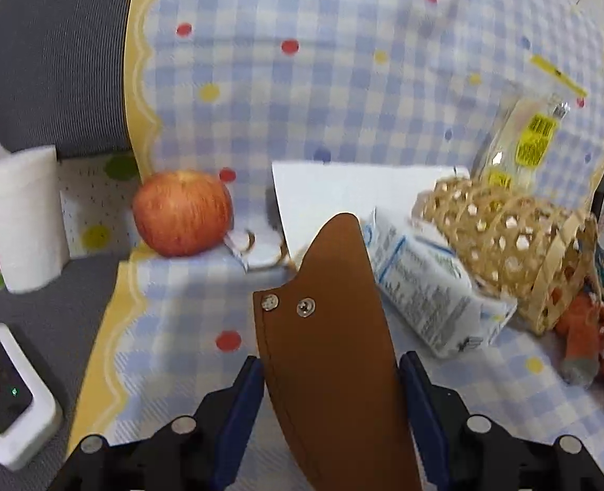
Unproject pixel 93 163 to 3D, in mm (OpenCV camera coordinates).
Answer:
(-278, -116, 358)

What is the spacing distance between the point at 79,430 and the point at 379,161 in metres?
0.306

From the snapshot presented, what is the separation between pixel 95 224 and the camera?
407 mm

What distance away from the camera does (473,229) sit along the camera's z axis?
0.718ft

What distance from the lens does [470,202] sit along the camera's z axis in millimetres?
229

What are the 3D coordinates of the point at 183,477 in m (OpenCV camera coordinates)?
(-0.027, 0.048, 0.053)

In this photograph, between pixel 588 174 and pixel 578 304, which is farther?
pixel 588 174

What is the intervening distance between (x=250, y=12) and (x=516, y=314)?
0.304 metres

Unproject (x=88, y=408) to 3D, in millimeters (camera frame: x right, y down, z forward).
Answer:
(-125, 86, 138)

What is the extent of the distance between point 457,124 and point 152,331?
0.317 m

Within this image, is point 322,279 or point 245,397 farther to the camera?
point 322,279

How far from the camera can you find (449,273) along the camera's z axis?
6.16 inches

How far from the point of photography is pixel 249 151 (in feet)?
0.874

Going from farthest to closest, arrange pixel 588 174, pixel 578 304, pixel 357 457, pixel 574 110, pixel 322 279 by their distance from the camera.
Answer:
pixel 588 174 → pixel 574 110 → pixel 578 304 → pixel 322 279 → pixel 357 457

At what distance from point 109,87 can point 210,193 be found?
0.128 metres

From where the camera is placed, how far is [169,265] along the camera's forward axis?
0.235m

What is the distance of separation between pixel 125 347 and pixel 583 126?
53.0 centimetres

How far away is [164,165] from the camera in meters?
0.262

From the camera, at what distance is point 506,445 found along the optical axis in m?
0.055

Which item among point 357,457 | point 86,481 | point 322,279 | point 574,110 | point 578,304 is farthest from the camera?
point 574,110

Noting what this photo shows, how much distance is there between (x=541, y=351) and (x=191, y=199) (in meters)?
0.276

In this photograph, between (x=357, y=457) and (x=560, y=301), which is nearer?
(x=357, y=457)

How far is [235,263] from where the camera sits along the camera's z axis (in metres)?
0.244
